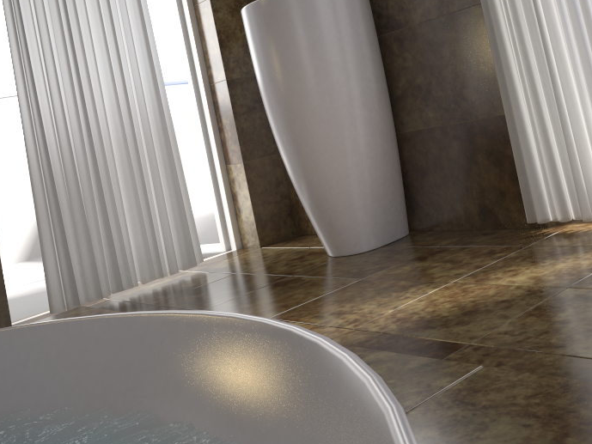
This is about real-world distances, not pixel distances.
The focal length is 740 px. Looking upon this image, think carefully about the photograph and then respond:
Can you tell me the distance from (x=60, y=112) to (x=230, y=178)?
853mm

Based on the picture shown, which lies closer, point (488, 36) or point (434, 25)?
point (488, 36)

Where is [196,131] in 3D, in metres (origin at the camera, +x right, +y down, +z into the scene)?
(-0.44, -0.40, 3.31)

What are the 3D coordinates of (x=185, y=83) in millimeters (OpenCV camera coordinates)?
(-498, -609, 3292)

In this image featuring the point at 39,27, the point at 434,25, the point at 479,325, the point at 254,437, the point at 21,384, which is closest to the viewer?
the point at 254,437

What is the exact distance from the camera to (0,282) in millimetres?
2584

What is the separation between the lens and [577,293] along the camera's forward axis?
160cm

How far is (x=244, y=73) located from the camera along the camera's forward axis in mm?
3157

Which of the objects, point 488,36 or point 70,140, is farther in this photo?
point 70,140

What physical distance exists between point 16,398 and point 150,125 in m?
1.62

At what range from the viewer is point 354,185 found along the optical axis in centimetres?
248

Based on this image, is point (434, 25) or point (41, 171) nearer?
point (434, 25)

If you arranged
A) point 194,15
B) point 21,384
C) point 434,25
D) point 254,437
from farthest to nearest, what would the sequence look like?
point 194,15 > point 434,25 > point 21,384 > point 254,437

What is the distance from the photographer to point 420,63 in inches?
98.4

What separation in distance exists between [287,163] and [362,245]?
0.37 metres

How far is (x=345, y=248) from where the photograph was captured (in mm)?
2565

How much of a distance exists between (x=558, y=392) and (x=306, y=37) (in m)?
1.71

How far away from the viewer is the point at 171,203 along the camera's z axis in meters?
2.89

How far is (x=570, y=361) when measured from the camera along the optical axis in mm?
1266

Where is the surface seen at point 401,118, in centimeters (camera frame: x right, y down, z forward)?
(38, -36, 264)

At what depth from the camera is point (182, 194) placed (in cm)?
296

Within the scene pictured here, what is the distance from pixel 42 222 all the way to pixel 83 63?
22.7 inches

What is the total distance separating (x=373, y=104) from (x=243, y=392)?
1.56 m
